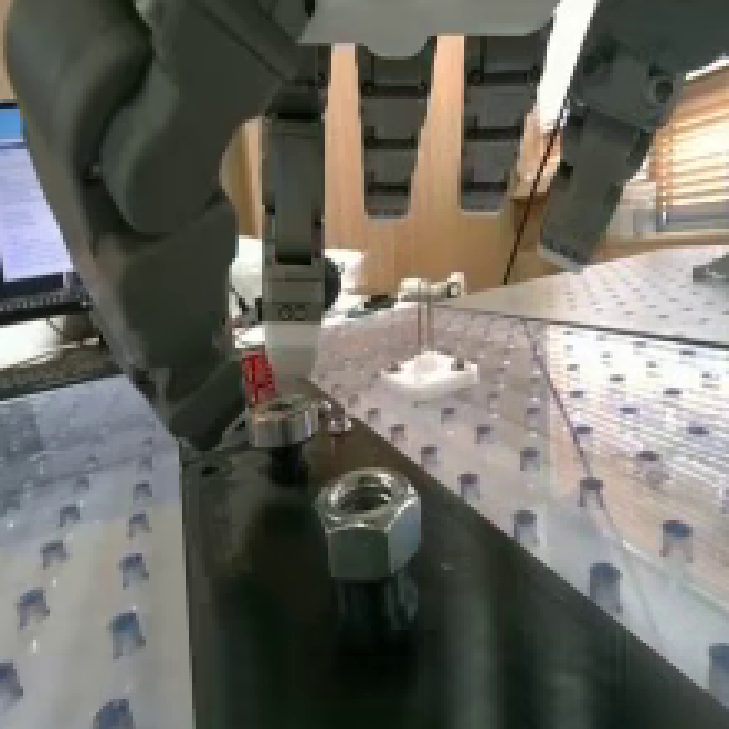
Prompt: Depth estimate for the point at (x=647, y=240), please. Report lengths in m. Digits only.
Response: 2.471

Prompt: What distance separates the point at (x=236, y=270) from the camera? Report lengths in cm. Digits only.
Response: 106.9

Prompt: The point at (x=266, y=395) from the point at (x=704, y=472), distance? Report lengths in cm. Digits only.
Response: 16.0

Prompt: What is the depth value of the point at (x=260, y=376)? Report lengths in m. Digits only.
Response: 0.203

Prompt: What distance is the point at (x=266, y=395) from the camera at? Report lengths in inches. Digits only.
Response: 8.0

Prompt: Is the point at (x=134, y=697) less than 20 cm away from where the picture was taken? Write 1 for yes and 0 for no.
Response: 1

